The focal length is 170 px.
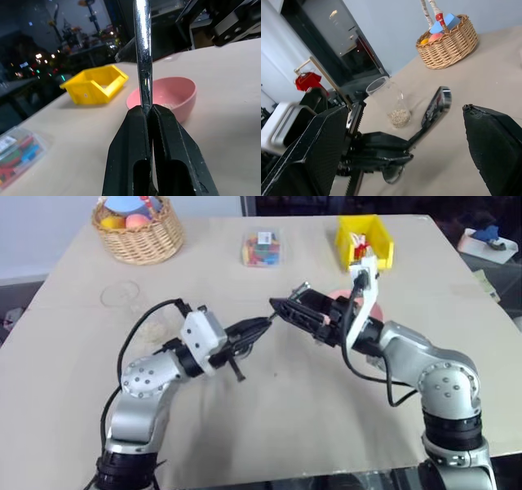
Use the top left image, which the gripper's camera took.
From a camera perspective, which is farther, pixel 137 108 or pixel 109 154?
pixel 137 108

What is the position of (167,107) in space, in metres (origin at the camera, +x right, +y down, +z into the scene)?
(0.071, 0.017, 0.326)

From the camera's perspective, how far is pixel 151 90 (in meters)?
0.104

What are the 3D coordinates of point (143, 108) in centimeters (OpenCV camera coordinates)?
(0.8, 0.6, 10.0)

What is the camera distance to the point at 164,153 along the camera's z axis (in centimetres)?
6.2

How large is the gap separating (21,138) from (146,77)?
34.4cm

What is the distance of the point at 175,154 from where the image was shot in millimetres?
61

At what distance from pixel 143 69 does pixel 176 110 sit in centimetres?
16.3

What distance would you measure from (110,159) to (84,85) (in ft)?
1.359

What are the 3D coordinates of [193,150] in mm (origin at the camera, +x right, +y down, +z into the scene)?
(24, 20, 64)

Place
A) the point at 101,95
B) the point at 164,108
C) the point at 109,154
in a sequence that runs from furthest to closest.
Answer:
1. the point at 101,95
2. the point at 164,108
3. the point at 109,154

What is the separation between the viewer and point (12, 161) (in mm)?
308

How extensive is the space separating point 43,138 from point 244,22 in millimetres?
443

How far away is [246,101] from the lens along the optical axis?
27.7cm

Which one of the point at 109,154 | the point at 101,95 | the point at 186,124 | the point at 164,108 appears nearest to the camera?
the point at 109,154

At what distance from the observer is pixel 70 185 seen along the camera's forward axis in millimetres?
257

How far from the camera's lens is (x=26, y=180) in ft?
1.002

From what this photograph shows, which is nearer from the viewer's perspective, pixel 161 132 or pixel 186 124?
pixel 161 132

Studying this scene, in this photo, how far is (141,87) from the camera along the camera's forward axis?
105 mm

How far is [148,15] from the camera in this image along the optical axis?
114 millimetres

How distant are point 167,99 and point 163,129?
0.887 ft

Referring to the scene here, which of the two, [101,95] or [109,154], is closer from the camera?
[109,154]
